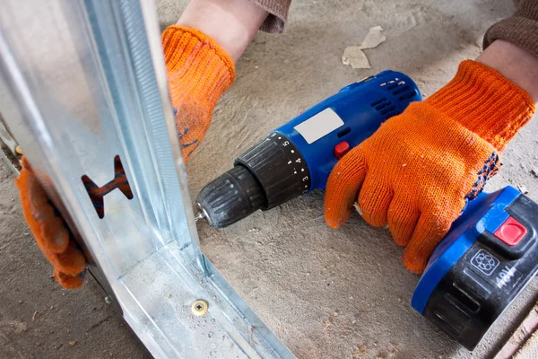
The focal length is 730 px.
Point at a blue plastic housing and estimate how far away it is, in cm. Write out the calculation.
Position in the image: (354, 117)
Edges: (302, 154), (408, 77)
Span in pixels = √((408 - 302)² + (154 - 77)²) = 131 px
Real span ≈ 11.2 cm
Depth = focal length × real span / span in pixels = 730 × 11.2 / 131 = 62.4 cm
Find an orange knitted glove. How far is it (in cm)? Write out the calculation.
Position in the image: (430, 161)
Edges: (332, 227), (513, 83)
Span in pixels = √((513 - 332)² + (227 - 83)²) = 231 px
Real span ≈ 18.2 cm
Depth = focal length × real span / span in pixels = 730 × 18.2 / 231 = 57.5 cm
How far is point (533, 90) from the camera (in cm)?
59.8
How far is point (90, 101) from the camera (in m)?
0.419
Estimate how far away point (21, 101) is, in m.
0.388
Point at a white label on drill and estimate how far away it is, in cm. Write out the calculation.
Position in the image: (319, 126)
Edges: (300, 134), (339, 116)
Span in pixels = √((339 - 300)² + (134 - 116)²) = 43 px
Real span ≈ 3.5 cm
Depth = focal length × real span / span in pixels = 730 × 3.5 / 43 = 59.4 cm
